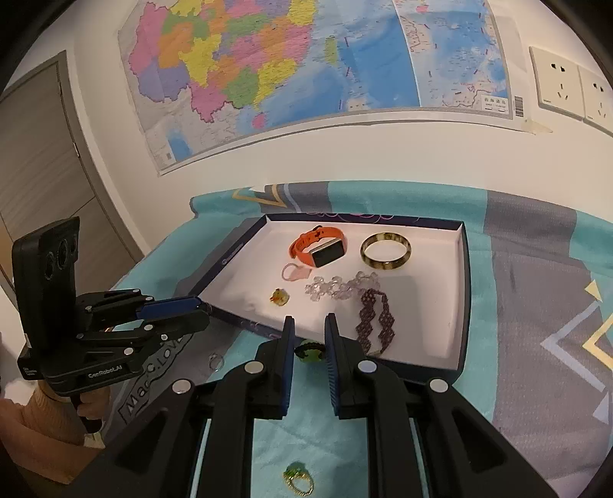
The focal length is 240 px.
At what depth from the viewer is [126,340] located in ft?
0.383

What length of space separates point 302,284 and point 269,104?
31.2 centimetres

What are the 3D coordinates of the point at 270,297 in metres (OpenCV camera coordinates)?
(-0.043, 0.038, 0.270)

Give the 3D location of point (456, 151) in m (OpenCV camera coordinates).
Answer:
(0.204, -0.157, 0.249)

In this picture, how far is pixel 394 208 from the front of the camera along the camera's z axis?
0.334 m

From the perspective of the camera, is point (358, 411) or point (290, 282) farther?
point (290, 282)

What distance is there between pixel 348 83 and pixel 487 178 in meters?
0.238

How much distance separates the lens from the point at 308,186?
1.314 ft

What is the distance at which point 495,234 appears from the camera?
0.808ft

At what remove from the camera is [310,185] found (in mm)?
399

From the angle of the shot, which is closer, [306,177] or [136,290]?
[136,290]

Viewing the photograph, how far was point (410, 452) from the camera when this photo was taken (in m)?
0.040

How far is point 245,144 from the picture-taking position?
1.371ft

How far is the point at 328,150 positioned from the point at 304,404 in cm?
35.4

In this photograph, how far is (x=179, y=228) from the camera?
553 mm

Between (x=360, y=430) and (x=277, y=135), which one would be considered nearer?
(x=360, y=430)

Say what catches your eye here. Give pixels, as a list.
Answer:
- green-stoned ring (309, 353)

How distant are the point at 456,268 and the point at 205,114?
543 mm
